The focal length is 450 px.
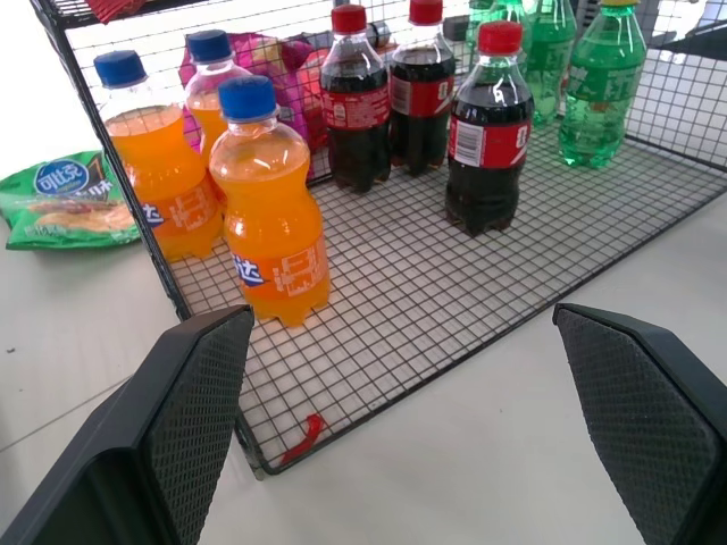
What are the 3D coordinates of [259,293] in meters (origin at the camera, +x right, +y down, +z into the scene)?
(-0.069, 0.011, 0.299)

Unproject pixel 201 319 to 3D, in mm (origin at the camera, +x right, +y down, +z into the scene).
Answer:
(-32, 9, 88)

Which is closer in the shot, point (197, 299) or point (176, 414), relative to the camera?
point (176, 414)

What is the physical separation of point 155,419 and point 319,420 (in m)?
0.20

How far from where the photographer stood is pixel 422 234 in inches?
15.20

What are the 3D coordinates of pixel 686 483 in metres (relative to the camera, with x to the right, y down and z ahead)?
(0.046, 0.029, 0.063)

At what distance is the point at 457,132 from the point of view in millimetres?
332

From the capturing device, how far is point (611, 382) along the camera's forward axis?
0.08m

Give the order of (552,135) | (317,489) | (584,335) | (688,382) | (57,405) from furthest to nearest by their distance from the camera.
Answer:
(552,135) → (57,405) → (317,489) → (584,335) → (688,382)

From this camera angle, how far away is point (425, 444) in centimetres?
23.8

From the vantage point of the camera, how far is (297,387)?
276 mm

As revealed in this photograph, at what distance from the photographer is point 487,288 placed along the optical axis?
327 mm

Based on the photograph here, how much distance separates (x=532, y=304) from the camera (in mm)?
310

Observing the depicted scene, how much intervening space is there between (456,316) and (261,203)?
14.9 cm

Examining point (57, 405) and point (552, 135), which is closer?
point (57, 405)

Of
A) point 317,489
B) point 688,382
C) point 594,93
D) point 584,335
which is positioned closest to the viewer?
point 688,382

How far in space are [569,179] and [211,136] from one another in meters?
0.33

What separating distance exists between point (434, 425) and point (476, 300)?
0.11m

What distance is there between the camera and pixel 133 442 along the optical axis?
58 millimetres

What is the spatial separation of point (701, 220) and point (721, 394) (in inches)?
15.11

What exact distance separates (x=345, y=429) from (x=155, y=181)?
0.23m

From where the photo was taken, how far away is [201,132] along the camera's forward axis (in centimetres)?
36.4

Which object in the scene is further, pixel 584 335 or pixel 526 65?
pixel 526 65
